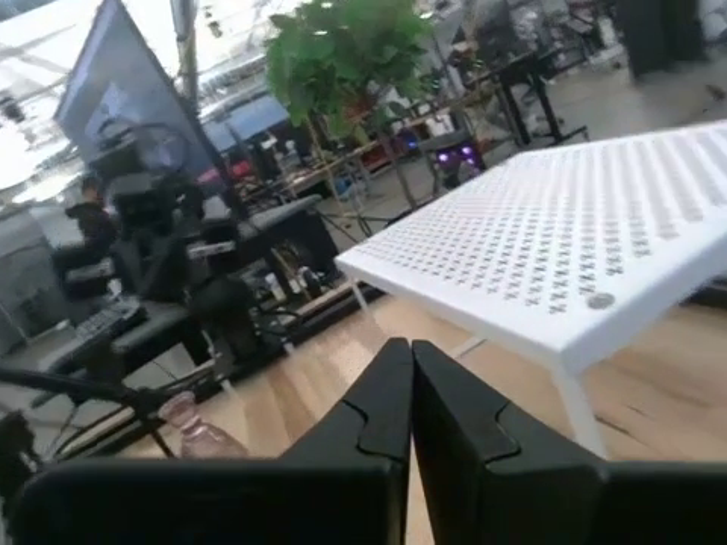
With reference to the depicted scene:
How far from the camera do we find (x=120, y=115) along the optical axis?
45.13 inches

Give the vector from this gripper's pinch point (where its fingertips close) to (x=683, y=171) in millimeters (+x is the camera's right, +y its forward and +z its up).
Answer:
(170, 167, 76)

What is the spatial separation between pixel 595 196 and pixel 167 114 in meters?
0.976

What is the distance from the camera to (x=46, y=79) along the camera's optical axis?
3.835 metres

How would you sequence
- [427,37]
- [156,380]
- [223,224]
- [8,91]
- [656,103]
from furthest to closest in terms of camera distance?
[656,103], [8,91], [156,380], [427,37], [223,224]

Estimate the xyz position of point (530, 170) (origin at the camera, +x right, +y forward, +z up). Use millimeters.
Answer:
(148, 436, 91)

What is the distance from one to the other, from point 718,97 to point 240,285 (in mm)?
4576

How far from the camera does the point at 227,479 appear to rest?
35 mm

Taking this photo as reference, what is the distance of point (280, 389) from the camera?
65.9 cm

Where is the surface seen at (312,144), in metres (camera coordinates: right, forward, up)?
(-0.473, 4.593, 1.189)

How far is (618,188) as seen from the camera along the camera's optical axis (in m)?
0.299

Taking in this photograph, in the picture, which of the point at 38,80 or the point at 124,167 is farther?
the point at 38,80

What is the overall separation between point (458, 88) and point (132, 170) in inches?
177.27

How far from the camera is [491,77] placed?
455.0 cm

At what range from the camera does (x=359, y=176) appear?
4.854 m

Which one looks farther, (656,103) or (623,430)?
(656,103)

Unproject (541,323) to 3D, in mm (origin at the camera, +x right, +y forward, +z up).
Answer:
(72, 198, -21)

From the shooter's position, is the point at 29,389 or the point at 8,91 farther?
the point at 8,91

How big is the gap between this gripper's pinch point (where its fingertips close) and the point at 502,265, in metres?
0.178

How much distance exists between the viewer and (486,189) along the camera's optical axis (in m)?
0.445

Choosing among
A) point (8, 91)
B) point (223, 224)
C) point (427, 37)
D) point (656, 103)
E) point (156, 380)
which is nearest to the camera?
point (223, 224)

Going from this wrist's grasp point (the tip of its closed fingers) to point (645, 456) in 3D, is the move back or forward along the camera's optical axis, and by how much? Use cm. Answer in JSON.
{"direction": "forward", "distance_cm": 19.7}

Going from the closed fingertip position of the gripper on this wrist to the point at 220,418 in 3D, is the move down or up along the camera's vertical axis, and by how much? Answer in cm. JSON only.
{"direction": "down", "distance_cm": 17.7}

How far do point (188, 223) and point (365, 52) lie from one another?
29.8 centimetres

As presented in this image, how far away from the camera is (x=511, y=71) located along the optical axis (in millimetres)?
4519

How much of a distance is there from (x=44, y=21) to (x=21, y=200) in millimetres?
1392
